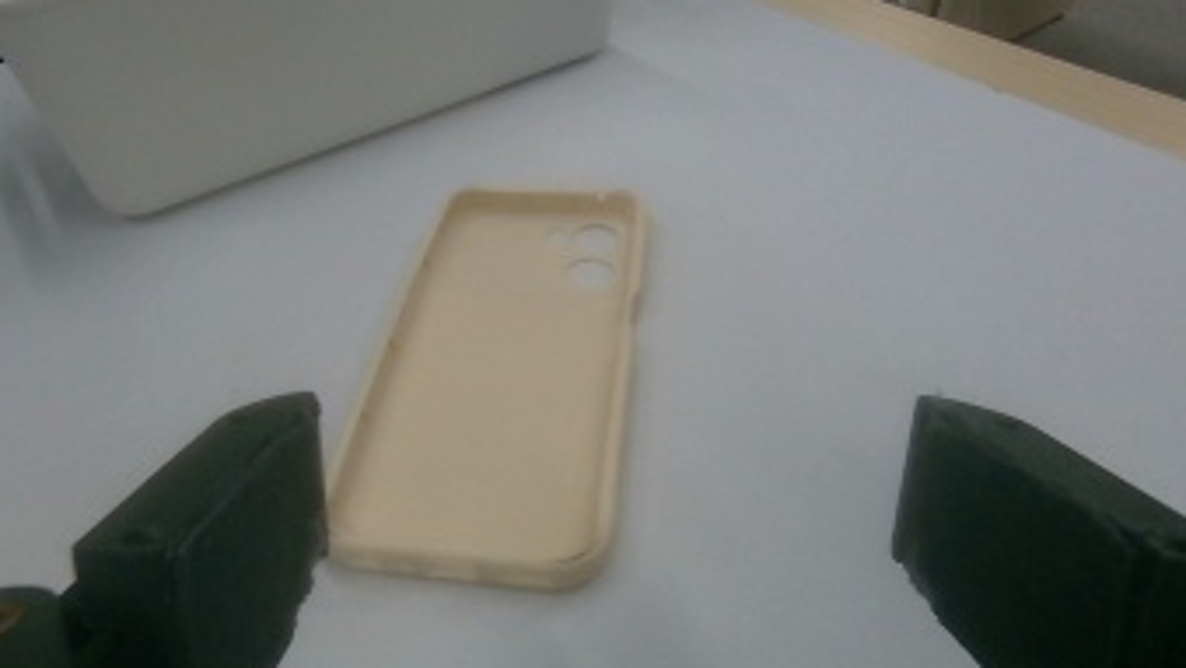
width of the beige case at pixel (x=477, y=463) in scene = 8.5 centimeters
